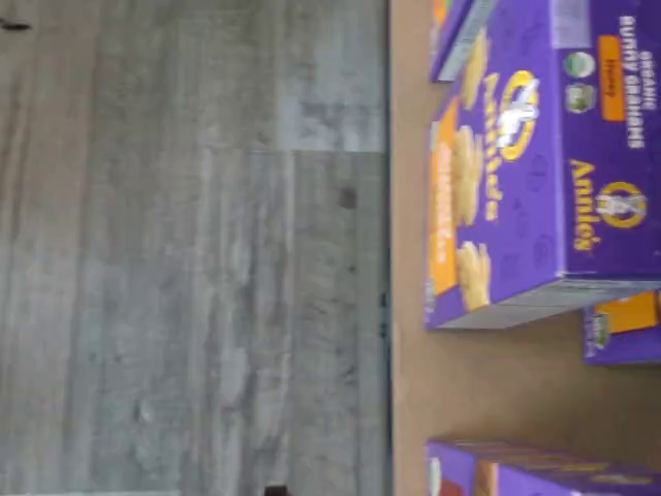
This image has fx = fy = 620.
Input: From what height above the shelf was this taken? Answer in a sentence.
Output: It's 15.6 inches up.
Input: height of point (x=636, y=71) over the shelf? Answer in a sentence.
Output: It's 7.9 inches up.
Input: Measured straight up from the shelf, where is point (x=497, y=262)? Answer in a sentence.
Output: It's 5.7 inches up.
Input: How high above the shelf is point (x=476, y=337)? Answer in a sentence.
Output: It's 0.0 inches up.
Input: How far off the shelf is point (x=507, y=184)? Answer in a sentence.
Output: It's 6.3 inches up.
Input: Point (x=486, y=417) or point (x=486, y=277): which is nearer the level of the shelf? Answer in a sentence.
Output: It's point (x=486, y=417).
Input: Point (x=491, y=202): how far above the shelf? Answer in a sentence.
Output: It's 5.5 inches up.
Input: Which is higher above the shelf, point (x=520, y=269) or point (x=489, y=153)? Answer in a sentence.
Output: It's point (x=520, y=269).
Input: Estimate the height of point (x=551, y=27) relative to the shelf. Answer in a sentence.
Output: Its height is 7.9 inches.
